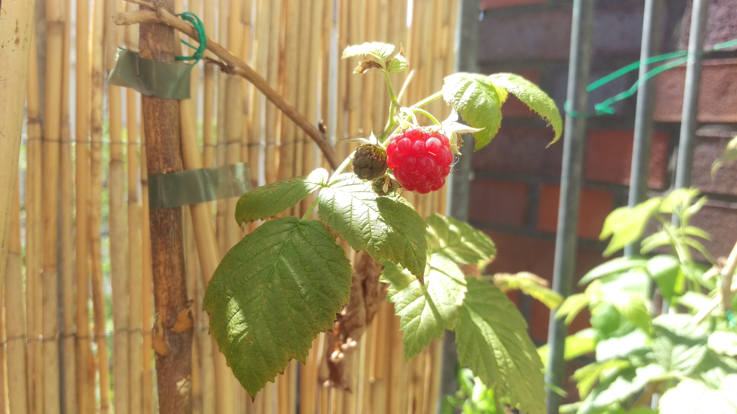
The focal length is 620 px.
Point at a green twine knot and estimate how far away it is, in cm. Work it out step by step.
Location: (199, 36)
Opposite edges: (192, 12), (195, 64)
Size in the image = √((195 − 192)² + (64 − 12)²) = 52 px
Actual size ≈ 1.9 cm
Distance = focal length × actual size / size in the image = 620 × 1.9 / 52 = 22.7 cm
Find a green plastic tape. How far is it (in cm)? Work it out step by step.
Location: (197, 185)
Opposite edges: (148, 194), (250, 177)
Size in the image = √((250 − 148)² + (194 − 177)²) = 103 px
Actual size ≈ 3.9 cm
Distance = focal length × actual size / size in the image = 620 × 3.9 / 103 = 23.5 cm
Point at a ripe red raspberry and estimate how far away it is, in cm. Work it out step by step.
Location: (419, 159)
Opposite edges: (400, 133), (441, 186)
Size in the image = √((441 − 400)² + (186 − 133)²) = 67 px
Actual size ≈ 2.0 cm
Distance = focal length × actual size / size in the image = 620 × 2.0 / 67 = 18.5 cm
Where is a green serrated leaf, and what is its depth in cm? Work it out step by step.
Location: (276, 296)
Opposite edges: (233, 373), (320, 222)
Size in the image = √((320 − 233)² + (373 − 222)²) = 174 px
Actual size ≈ 5.2 cm
Distance = focal length × actual size / size in the image = 620 × 5.2 / 174 = 18.5 cm
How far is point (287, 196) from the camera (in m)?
0.199
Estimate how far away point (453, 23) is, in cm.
31.3
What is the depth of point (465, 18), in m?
0.307
